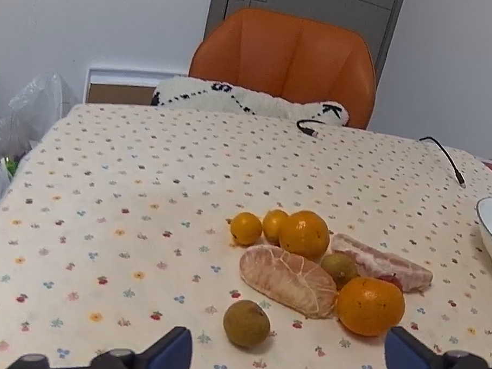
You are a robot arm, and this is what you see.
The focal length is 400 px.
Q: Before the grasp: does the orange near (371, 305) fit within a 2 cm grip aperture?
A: no
